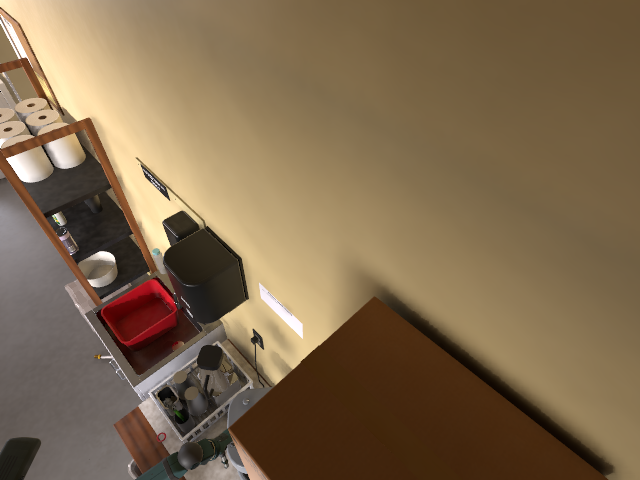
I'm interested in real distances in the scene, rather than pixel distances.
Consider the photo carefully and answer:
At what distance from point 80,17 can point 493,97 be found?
5.089 feet

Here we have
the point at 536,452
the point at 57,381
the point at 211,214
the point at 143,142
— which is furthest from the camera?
the point at 57,381

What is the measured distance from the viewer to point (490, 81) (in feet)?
1.597

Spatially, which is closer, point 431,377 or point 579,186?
point 579,186

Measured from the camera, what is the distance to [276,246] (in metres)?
1.210

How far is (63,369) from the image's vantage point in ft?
9.694

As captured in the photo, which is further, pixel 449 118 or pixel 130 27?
pixel 130 27

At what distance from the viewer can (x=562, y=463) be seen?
66.5cm

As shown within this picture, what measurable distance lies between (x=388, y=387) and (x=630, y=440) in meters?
0.368

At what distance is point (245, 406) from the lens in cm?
163.4

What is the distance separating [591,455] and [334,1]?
84.4 centimetres

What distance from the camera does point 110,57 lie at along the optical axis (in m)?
1.426

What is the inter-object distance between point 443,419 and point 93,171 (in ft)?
7.976

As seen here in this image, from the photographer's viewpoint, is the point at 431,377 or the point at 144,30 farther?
the point at 144,30

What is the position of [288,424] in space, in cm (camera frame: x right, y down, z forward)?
(-5.4, 31.6, 69.4)

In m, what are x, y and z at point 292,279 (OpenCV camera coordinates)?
(-0.085, 0.122, 1.250)

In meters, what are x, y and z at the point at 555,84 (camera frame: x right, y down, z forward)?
(0.254, -0.168, 0.437)

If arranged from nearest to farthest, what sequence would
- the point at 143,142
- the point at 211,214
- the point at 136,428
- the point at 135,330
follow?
the point at 211,214
the point at 143,142
the point at 136,428
the point at 135,330

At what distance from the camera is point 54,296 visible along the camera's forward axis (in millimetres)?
3367

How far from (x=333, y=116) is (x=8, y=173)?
6.316 ft

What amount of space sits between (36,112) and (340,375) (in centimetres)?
266.2

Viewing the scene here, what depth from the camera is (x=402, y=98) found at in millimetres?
594

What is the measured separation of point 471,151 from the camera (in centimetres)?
55.5
